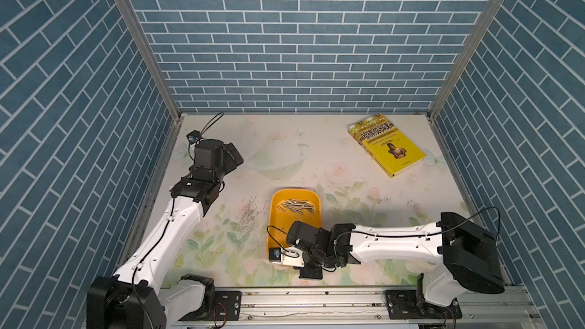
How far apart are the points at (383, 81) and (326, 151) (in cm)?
38.2
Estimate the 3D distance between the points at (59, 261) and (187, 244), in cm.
31.5
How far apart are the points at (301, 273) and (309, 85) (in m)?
0.741
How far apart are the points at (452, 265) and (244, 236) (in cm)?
62.7
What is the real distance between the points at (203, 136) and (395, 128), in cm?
78.9
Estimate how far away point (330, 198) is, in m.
0.968
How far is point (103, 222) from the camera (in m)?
0.792
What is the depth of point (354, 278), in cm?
80.6
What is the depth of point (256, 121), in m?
1.212
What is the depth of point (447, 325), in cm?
73.0
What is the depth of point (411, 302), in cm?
75.1
